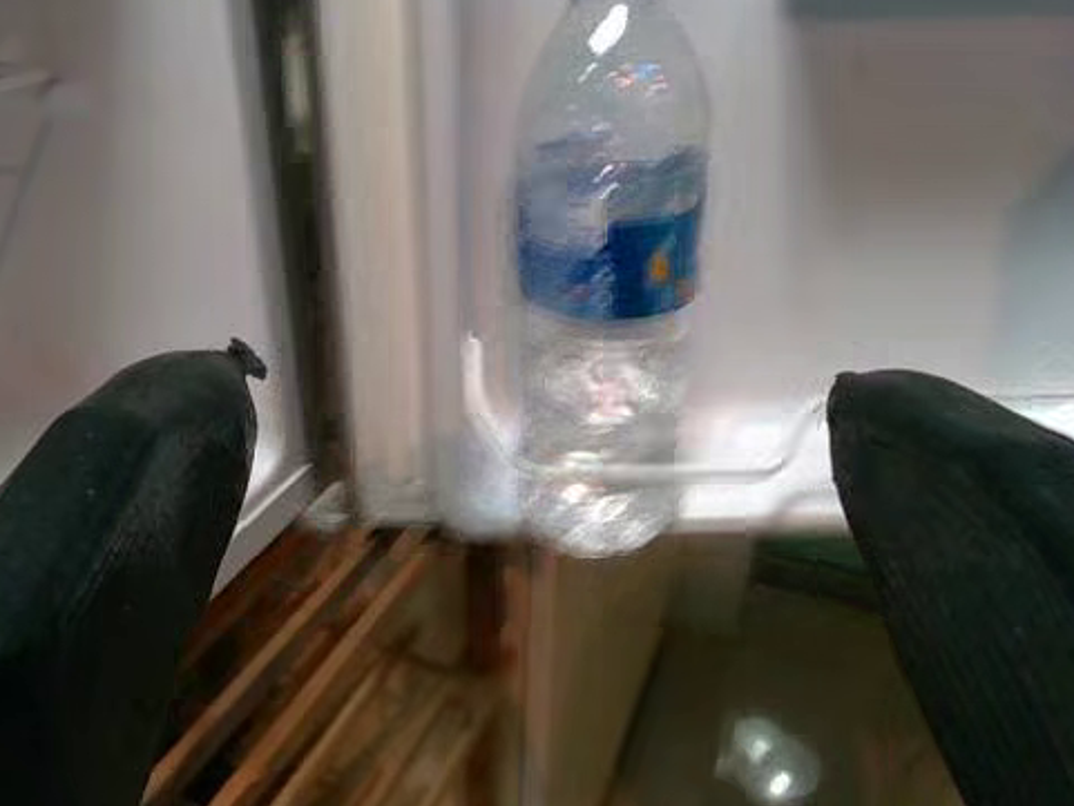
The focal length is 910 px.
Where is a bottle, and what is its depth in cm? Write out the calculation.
Position in the image: (610, 184)
Endpoints: (516, 238), (698, 252)
Size in the image = sqrt((698 - 516)**2 + (252 - 238)**2) = 183 px
Real size ~ 5.8 cm
Depth = focal length * real size / size in the image = 910 * 5.8 / 183 = 28.8 cm
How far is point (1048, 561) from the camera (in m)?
0.066
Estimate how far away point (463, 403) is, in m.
0.378
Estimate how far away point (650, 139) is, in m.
0.261
